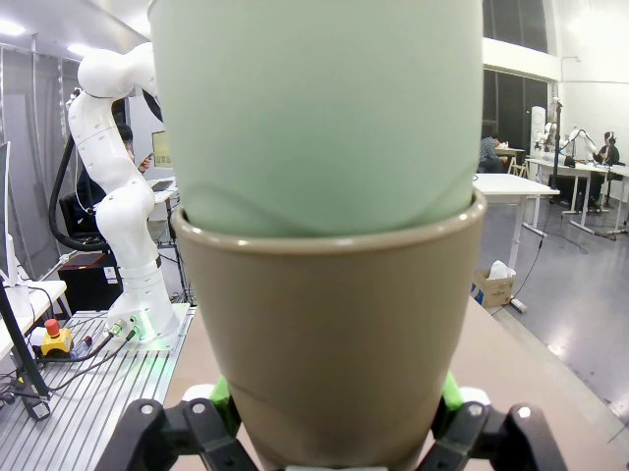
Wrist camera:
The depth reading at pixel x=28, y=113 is ten feet.
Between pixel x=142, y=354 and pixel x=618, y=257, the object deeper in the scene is pixel x=618, y=257.
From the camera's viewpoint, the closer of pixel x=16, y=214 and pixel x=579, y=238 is pixel x=16, y=214.
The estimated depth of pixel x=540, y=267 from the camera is nine feet.
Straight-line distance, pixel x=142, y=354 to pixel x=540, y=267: eleven feet.
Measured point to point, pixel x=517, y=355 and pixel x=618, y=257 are twelve feet apart.
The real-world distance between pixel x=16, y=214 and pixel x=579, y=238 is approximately twenty-one feet.
